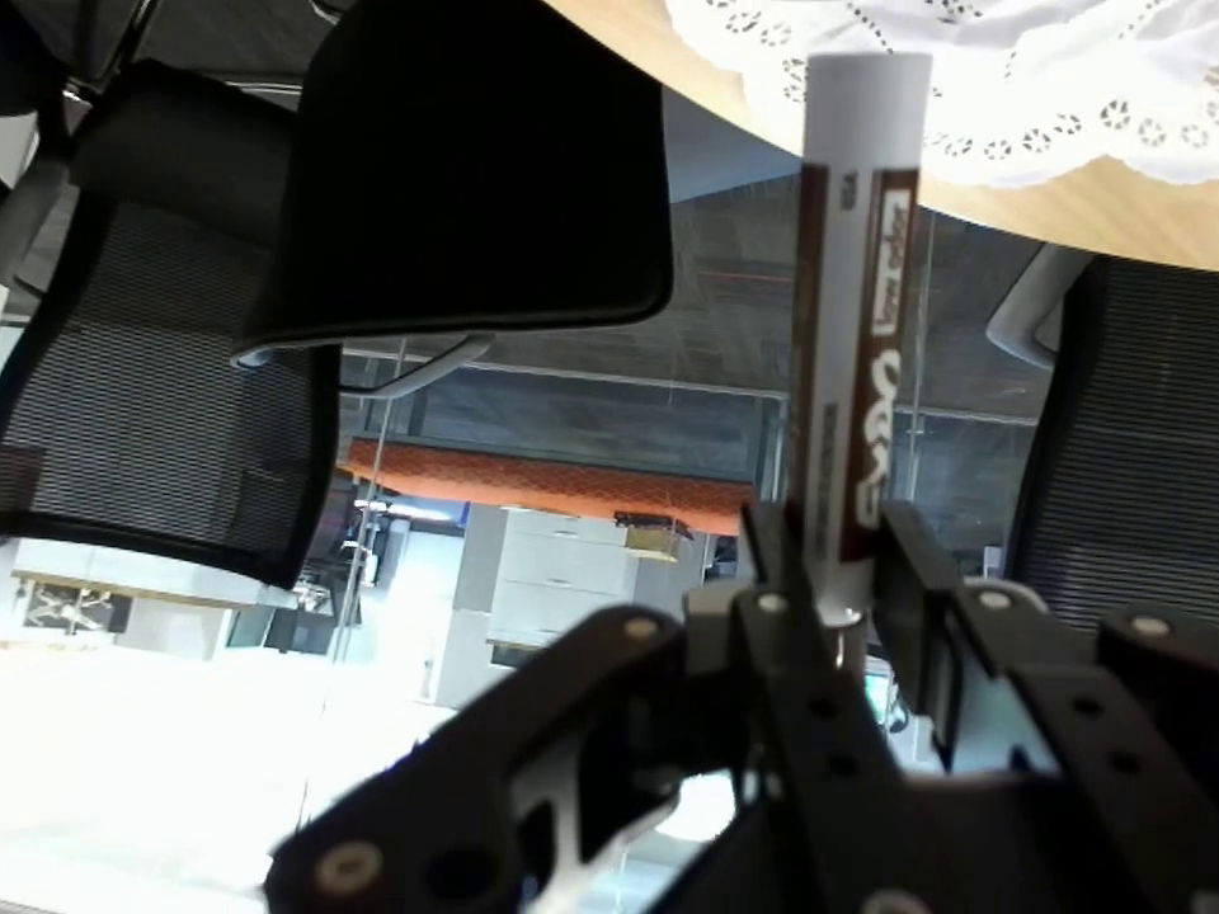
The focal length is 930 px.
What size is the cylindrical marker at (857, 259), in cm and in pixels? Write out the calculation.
Real size ~ 9.0 cm
Edge pixels: (836, 626), (869, 55)
Size in pixels = sqrt((869 - 836)**2 + (626 - 55)**2) = 572 px
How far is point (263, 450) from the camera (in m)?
1.473
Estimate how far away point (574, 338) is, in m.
3.574
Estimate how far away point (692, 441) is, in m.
4.210
